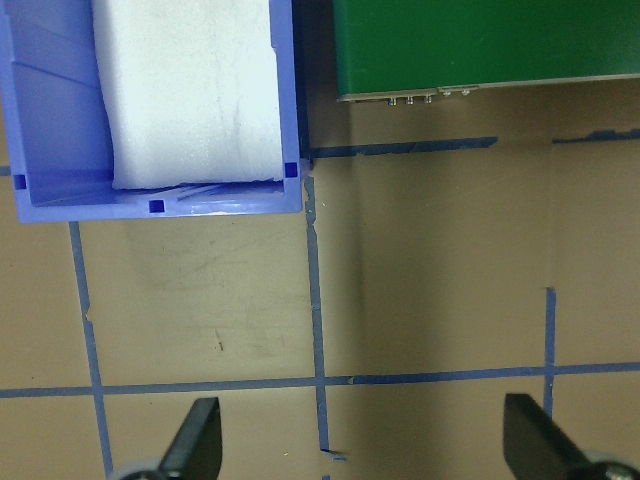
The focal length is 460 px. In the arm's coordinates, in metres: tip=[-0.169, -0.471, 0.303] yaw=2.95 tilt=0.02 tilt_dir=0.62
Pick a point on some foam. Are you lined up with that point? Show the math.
Foam: pixel (187, 67)
Spot straight below the gripper: (341, 259)
Offset right in the picture ≈ -0.133 m
Offset up in the picture ≈ 0.182 m
Picture right, in the arm's axes = (cos(yaw), sin(yaw)) = (cos(2.95), sin(2.95)) = (-0.982, 0.190)
Picture up, in the arm's axes = (-sin(yaw), cos(yaw)) = (-0.190, -0.982)
Move = offset right × picture right + offset up × picture up = -0.133 × (-0.982, 0.190) + 0.182 × (-0.190, -0.982) = (0.096, -0.204) m
Goal = tip + move = (-0.169, -0.471) + (0.096, -0.204) = (-0.073, -0.675) m
Distance to move = √(0.096² + (-0.204)²) = 0.225 m
Lined up (within 0.02 m)? 0.225 ≥ 0.02, so no
